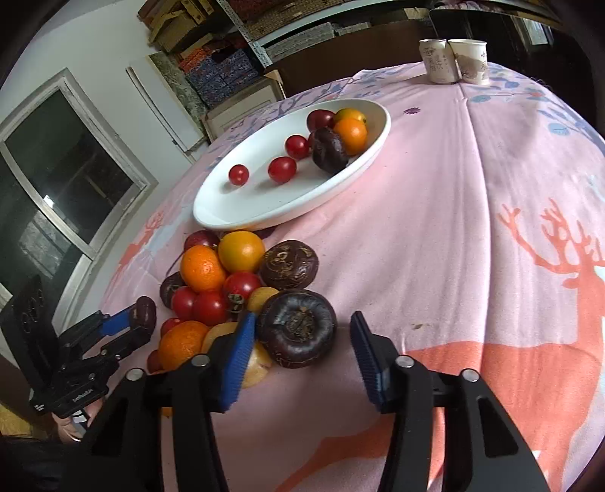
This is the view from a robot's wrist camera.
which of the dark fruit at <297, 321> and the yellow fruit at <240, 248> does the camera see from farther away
yellow fruit
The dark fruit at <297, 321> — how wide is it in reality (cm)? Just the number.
4.1
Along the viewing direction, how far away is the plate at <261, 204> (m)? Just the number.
0.242
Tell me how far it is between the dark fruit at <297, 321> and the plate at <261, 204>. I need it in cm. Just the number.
16.1
